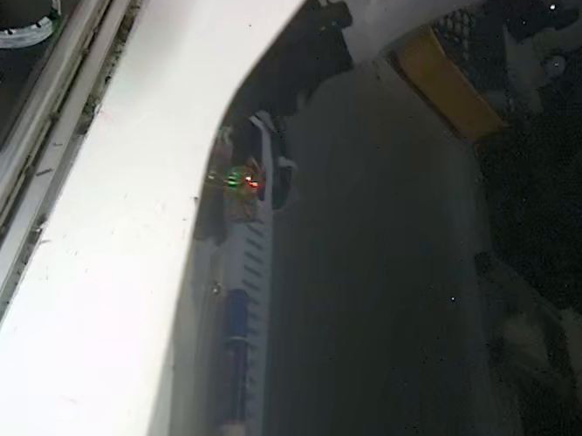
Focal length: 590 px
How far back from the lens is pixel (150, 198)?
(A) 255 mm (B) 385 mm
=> (B)
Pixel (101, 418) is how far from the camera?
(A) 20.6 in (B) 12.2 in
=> (B)
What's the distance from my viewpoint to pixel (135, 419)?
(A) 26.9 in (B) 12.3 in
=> (B)
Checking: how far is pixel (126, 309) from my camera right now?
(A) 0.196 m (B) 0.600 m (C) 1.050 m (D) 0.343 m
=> (D)
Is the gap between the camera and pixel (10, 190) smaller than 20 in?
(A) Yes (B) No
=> (A)
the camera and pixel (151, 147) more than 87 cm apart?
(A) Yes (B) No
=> (B)
